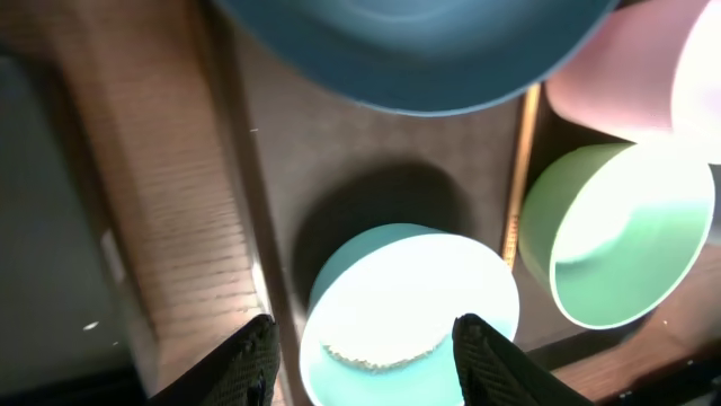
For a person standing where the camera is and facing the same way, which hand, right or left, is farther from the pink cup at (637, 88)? left
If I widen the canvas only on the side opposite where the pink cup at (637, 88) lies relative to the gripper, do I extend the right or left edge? left
